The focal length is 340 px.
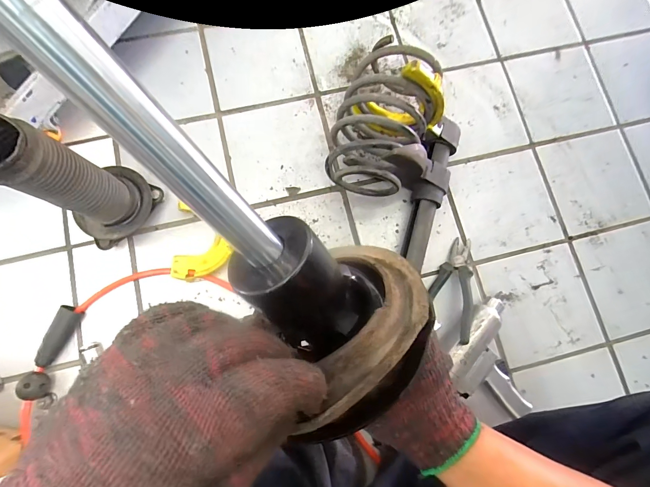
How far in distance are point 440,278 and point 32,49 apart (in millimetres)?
633

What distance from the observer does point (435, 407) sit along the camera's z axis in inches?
9.35

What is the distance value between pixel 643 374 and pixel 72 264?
1145 mm

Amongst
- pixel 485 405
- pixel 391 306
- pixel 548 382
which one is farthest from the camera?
pixel 548 382

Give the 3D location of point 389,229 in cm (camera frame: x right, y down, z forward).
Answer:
(12.9, -2.8, 67.4)

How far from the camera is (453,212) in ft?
2.297

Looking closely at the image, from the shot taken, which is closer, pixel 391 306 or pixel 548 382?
pixel 391 306

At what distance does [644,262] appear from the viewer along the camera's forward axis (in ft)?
2.451

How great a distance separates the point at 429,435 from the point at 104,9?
0.784 m

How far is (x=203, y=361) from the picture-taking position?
0.146m

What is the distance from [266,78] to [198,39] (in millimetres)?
183

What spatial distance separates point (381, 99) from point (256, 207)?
307 mm

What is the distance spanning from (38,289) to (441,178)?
829 mm

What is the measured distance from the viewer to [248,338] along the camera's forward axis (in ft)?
0.545

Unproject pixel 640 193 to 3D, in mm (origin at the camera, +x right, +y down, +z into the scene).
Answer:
(777, -123, 826)

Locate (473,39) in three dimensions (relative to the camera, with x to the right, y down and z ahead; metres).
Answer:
(0.367, -0.505, 0.830)

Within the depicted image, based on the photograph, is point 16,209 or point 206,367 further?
point 16,209

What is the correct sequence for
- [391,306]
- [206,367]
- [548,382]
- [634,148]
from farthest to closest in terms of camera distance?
[634,148]
[548,382]
[391,306]
[206,367]

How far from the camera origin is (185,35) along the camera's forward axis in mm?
759

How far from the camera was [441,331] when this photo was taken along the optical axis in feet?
2.027

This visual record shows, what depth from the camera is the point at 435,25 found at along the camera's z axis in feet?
2.710

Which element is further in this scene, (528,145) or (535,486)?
(528,145)

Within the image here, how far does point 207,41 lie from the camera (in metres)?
0.763
